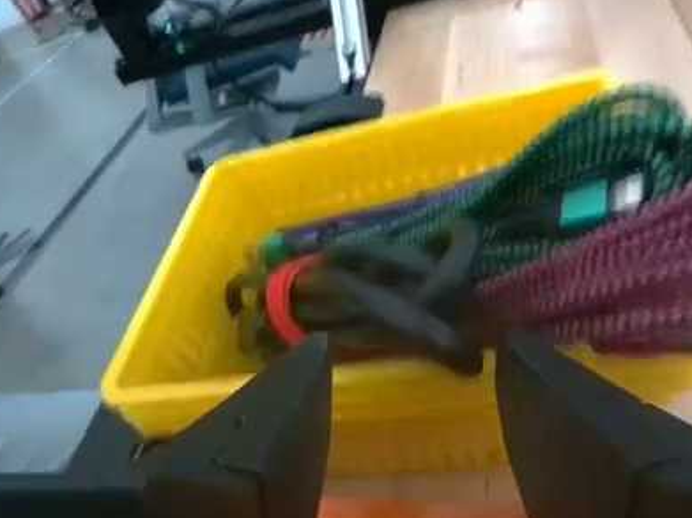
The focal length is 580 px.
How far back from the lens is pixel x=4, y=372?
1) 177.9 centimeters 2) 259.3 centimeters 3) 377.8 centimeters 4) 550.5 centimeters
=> 1) 177.9 centimeters
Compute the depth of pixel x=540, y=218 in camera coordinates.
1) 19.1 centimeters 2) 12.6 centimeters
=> 2) 12.6 centimeters
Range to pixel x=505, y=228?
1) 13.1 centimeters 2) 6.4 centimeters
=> 1) 13.1 centimeters
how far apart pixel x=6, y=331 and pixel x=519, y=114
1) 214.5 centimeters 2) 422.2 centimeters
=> 1) 214.5 centimeters
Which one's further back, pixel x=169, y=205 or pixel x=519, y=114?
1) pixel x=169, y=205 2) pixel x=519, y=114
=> 1) pixel x=169, y=205
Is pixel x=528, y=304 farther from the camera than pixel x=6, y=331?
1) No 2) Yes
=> 1) No
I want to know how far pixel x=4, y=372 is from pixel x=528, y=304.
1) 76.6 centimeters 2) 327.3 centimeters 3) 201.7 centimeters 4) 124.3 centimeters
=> 3) 201.7 centimeters
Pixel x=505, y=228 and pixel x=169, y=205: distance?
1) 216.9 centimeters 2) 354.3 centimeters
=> 1) 216.9 centimeters
